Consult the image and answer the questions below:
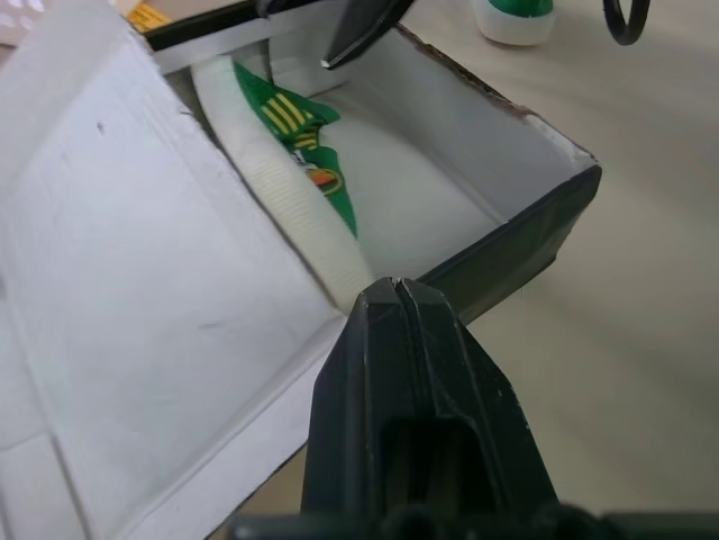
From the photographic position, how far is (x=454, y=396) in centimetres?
6.1

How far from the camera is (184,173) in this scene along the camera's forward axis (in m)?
0.134

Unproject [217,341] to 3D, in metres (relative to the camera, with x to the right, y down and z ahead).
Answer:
(-0.039, 0.019, 0.121)

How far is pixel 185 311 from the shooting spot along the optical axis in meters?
0.128

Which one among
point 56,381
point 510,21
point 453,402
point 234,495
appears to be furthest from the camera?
point 510,21

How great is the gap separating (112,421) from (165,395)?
25 millimetres

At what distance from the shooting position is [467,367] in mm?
65

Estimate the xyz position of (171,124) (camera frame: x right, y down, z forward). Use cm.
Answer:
(-5.9, -4.6, 13.9)

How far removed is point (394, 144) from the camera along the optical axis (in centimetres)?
22.7

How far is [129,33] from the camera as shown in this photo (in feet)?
0.501

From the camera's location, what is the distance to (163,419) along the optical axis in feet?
0.418

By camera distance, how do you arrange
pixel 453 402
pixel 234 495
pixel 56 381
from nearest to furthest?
pixel 453 402
pixel 234 495
pixel 56 381

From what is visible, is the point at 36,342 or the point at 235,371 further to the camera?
the point at 36,342

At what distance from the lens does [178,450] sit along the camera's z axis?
0.401 ft

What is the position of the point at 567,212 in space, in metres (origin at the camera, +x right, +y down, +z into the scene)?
(0.071, -0.020, 0.151)

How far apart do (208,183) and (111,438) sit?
8.4 centimetres

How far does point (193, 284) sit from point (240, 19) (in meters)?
0.138

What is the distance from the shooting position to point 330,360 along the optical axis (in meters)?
0.073

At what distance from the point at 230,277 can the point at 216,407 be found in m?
0.035

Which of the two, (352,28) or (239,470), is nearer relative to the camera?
(239,470)

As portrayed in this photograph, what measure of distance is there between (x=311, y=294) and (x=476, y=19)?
0.303 m

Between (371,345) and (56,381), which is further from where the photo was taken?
(56,381)

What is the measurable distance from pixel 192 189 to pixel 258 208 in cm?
2.5
